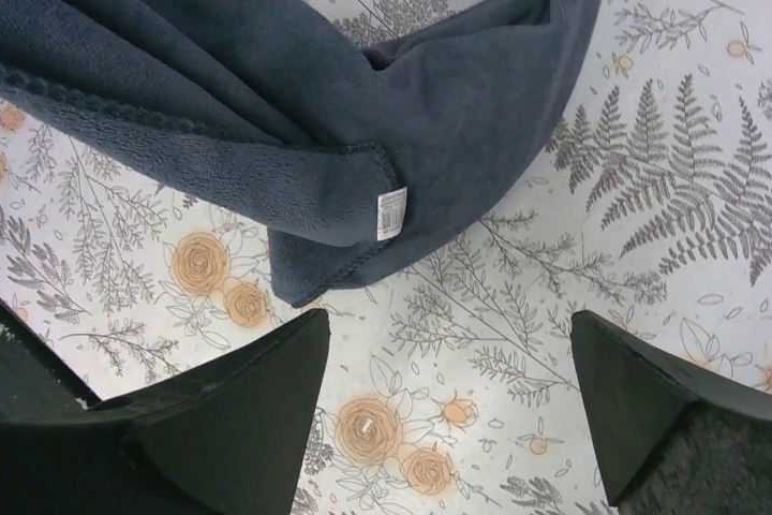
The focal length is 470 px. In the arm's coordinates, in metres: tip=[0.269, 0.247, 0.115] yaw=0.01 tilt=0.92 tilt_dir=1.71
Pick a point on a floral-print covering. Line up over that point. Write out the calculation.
Floral-print covering: pixel (698, 215)
Spot straight below the gripper: (483, 299)
Error right in the image ≈ 0.113 m
Error up in the image ≈ 0.046 m
Image right, in the arm's axes = (cos(yaw), sin(yaw)) = (cos(0.01), sin(0.01)) = (1.000, 0.010)
Image up, in the arm's axes = (-sin(yaw), cos(yaw)) = (-0.010, 1.000)
Move = error right · image right + error up · image up = 0.113 · (1.000, 0.010) + 0.046 · (-0.010, 1.000) = (0.113, 0.047) m
Goal = tip + move = (0.269, 0.247) + (0.113, 0.047) = (0.382, 0.294) m
Length of the move = √(0.113² + 0.047²) = 0.122 m
Already lined up (within 0.02 m)? 0.122 ≥ 0.02, so no
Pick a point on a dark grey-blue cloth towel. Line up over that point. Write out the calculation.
Dark grey-blue cloth towel: pixel (287, 123)
Spot straight below the gripper: (483, 299)
Error right in the image ≈ -0.080 m
Error up in the image ≈ 0.081 m
Image right, in the arm's axes = (cos(yaw), sin(yaw)) = (cos(0.01), sin(0.01)) = (1.000, 0.010)
Image up, in the arm's axes = (-sin(yaw), cos(yaw)) = (-0.010, 1.000)
Move = error right · image right + error up · image up = -0.080 · (1.000, 0.010) + 0.081 · (-0.010, 1.000) = (-0.081, 0.080) m
Goal = tip + move = (0.269, 0.247) + (-0.081, 0.080) = (0.188, 0.327) m
Length of the move = √((-0.081)² + 0.080²) = 0.114 m
Already lined up (within 0.02 m)? 0.114 ≥ 0.02, so no
